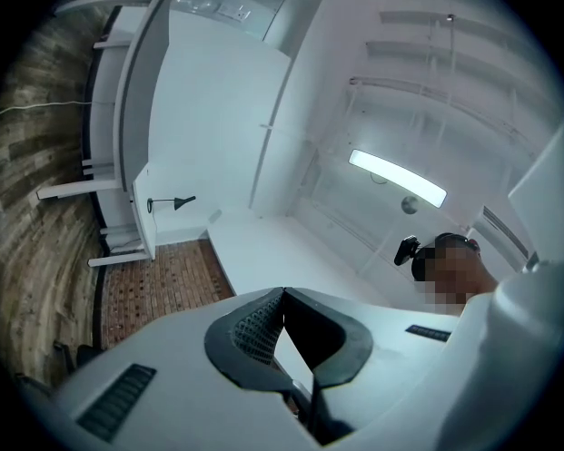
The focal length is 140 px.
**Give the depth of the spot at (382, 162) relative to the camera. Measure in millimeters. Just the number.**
1185

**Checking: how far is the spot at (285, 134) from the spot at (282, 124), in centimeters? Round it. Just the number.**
15

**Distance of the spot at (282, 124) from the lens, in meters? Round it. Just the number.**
1.48

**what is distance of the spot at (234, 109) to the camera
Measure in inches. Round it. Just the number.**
44

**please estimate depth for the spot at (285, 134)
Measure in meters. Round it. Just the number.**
1.60

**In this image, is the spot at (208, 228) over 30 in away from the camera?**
yes

